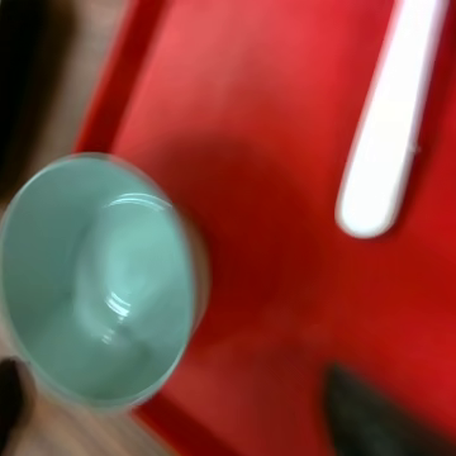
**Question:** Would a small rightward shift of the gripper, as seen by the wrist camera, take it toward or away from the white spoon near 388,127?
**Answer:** toward

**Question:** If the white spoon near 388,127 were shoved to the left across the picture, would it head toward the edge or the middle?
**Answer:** the middle

